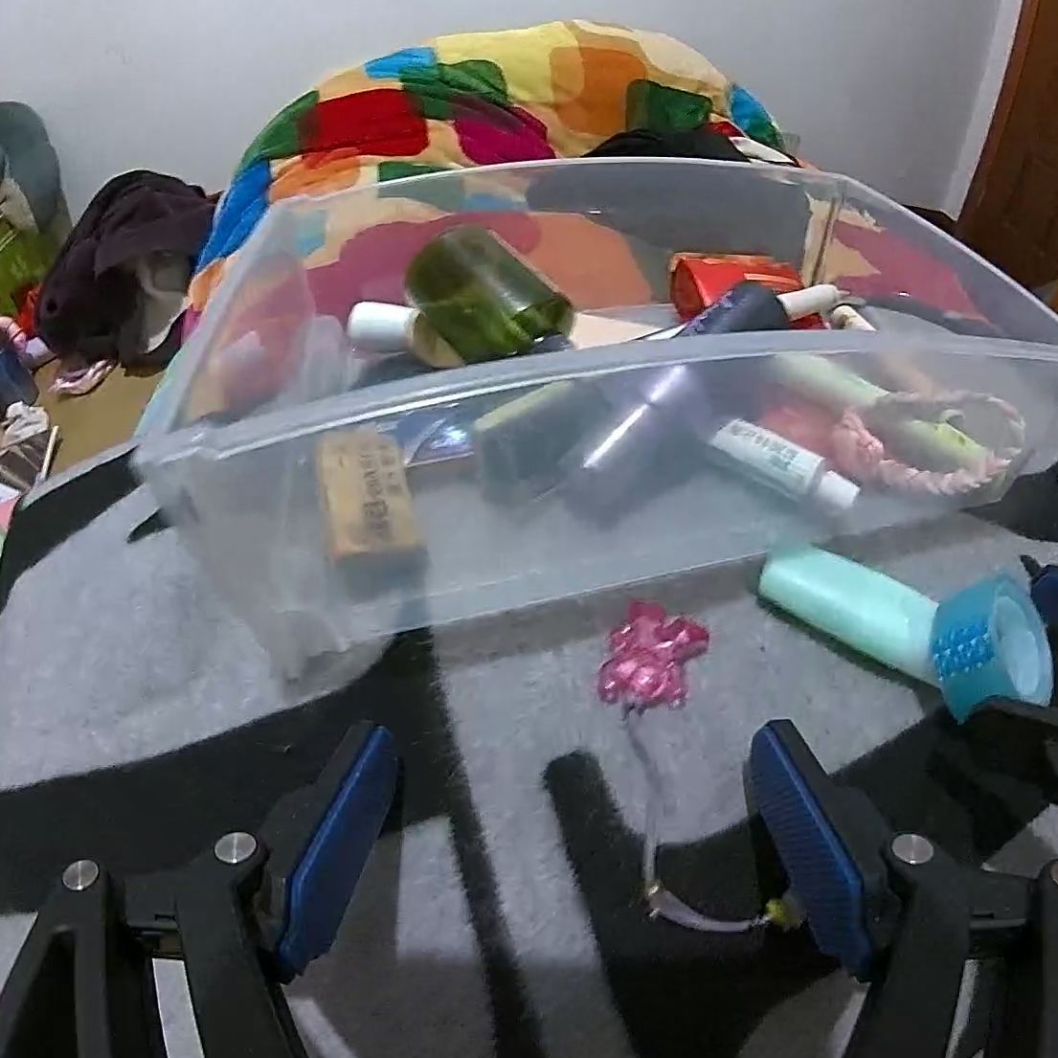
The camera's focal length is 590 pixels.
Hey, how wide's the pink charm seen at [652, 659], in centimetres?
Close to 2.1 centimetres.
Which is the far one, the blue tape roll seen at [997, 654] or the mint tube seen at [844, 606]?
The mint tube lies farther out.
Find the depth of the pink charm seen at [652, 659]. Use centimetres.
About 14.1 centimetres.
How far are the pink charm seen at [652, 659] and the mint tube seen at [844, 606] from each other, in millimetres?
My estimate is 51 millimetres.
